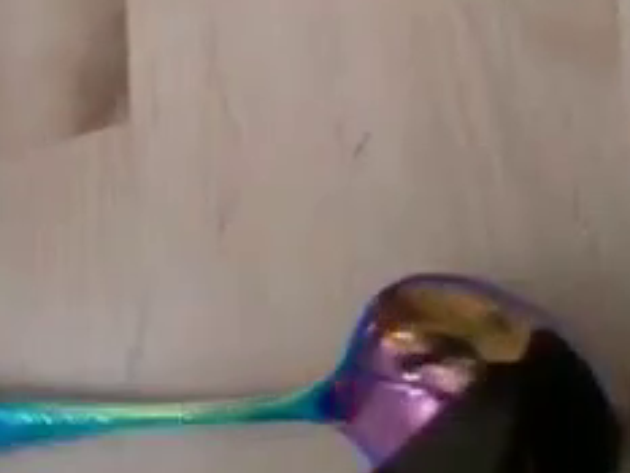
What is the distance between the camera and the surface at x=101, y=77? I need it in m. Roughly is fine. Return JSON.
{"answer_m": 0.18}

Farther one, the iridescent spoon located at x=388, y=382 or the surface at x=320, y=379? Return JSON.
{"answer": "surface at x=320, y=379"}

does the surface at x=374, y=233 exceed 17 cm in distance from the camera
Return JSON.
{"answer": false}

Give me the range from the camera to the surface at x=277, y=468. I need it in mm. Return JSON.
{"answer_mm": 145}

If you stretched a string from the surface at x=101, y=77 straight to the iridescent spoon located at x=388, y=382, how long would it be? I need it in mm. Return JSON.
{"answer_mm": 90}

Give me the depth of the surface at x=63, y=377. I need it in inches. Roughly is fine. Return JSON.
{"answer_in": 7}

